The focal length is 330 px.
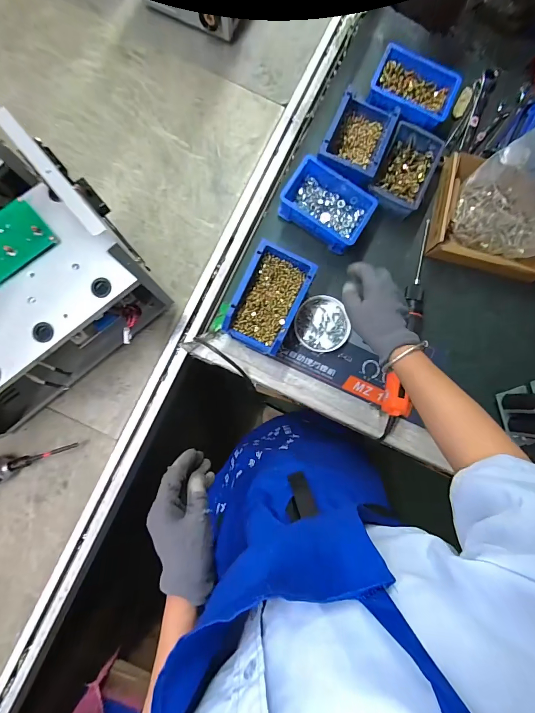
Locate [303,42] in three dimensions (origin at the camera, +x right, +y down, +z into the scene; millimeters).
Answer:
(71, -622, 652)

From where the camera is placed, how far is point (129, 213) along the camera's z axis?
60.5 cm

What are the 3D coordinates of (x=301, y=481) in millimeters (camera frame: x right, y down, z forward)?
(49, 178, 469)

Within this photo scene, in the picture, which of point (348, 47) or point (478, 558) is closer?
point (478, 558)

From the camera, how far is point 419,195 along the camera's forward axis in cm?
58.4

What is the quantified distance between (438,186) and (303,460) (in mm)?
562

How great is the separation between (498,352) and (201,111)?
727mm

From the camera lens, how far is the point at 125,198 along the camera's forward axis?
1.991 feet

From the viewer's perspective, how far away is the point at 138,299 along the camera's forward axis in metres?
0.568

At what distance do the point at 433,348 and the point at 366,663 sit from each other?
531mm

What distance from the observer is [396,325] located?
42.6cm

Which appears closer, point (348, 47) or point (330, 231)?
point (330, 231)

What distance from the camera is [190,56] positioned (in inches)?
25.55

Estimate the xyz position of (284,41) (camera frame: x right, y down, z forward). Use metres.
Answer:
(0.033, -0.620, 0.650)

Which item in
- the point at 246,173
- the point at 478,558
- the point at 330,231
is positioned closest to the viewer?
the point at 478,558

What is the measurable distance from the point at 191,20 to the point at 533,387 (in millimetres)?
953

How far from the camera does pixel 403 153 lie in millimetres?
613

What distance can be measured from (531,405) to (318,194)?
0.516 m

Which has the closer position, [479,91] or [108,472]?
[108,472]

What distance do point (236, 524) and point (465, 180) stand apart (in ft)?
2.369

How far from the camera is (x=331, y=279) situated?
61.3cm

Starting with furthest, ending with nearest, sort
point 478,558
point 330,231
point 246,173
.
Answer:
point 246,173 → point 330,231 → point 478,558

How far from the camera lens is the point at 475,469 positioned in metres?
0.320
